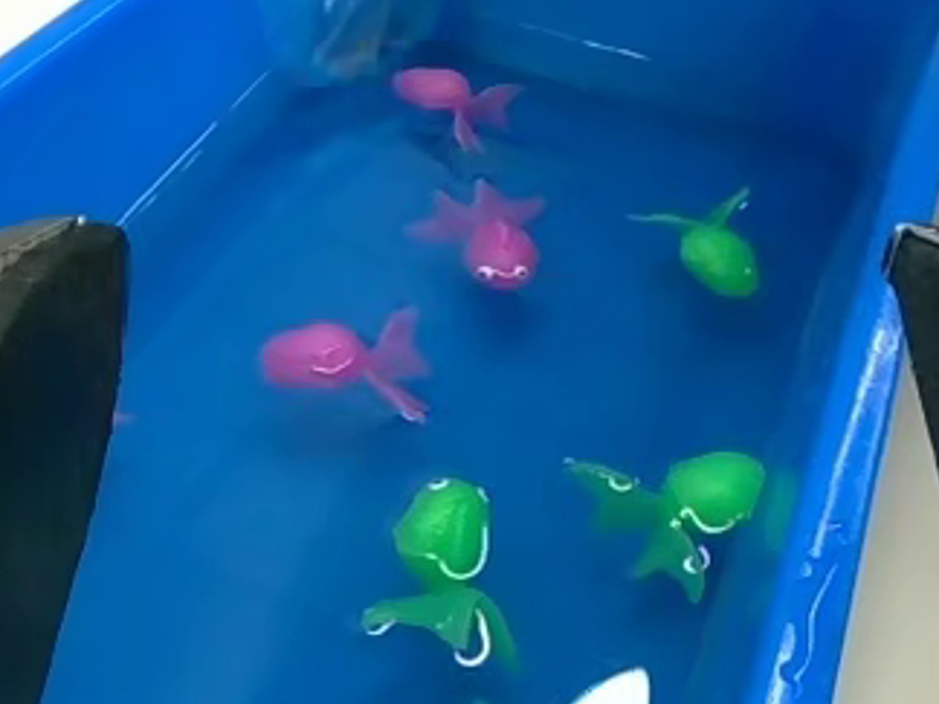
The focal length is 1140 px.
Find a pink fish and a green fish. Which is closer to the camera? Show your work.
Pink fish: at (323, 354), depth: about 26.1 cm
Green fish: at (439, 537), depth: about 21.8 cm
Depths: 21.8 < 26.1
Answer: green fish
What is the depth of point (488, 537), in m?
0.234
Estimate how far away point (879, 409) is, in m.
0.181
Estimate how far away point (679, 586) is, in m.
0.222
